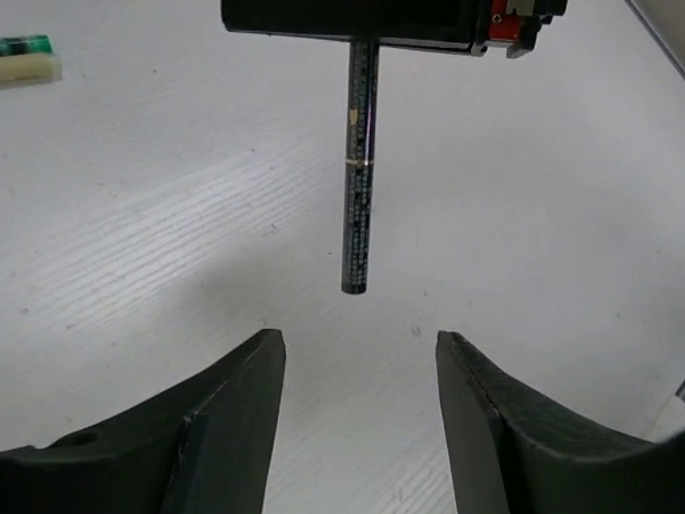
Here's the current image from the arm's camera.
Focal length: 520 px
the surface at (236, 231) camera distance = 11.8 in.
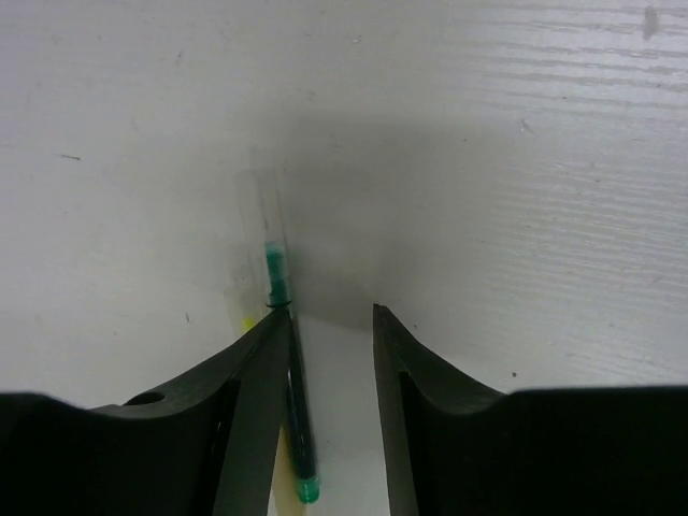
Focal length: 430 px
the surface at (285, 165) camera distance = 5.9 in.
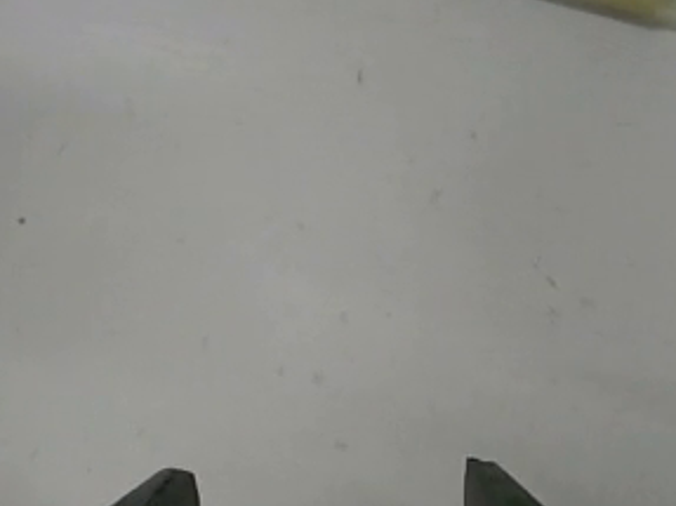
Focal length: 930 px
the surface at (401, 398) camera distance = 9.9 in.
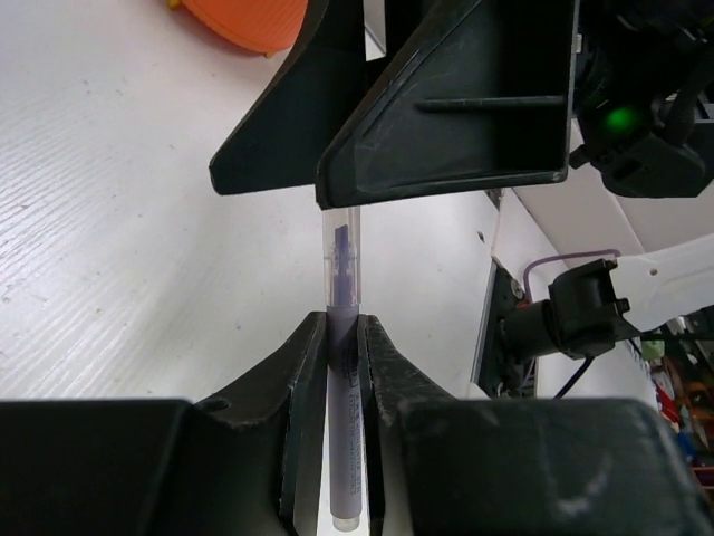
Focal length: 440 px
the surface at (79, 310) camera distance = 8.8 in.
